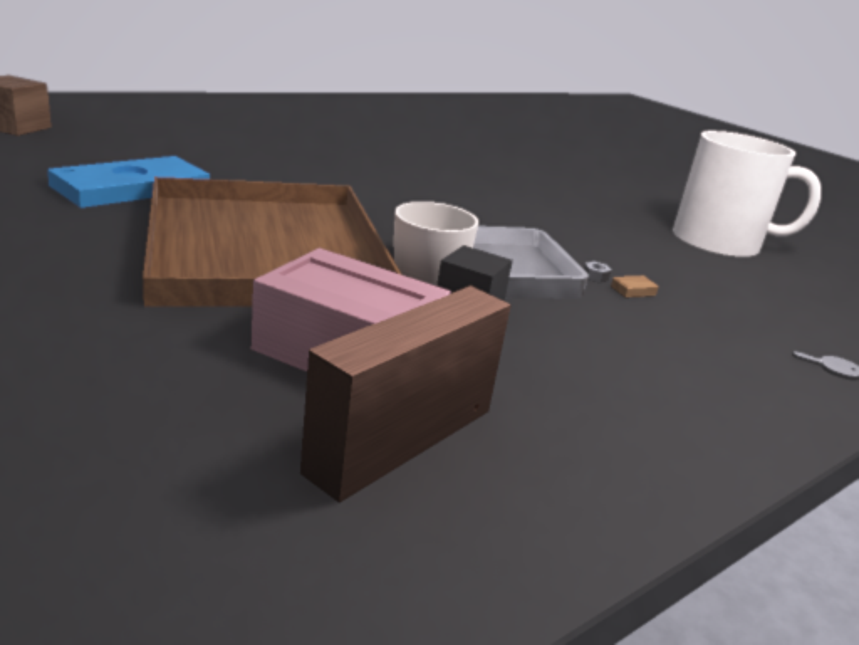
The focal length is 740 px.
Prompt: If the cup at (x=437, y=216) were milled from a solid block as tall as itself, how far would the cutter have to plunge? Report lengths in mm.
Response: 44 mm

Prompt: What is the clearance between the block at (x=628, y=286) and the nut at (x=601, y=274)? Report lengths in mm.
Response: 10 mm

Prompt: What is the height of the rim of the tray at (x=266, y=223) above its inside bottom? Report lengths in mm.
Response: 18 mm

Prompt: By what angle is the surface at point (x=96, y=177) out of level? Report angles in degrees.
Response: 0°

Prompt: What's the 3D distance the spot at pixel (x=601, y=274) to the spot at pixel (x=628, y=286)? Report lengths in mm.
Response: 29 mm

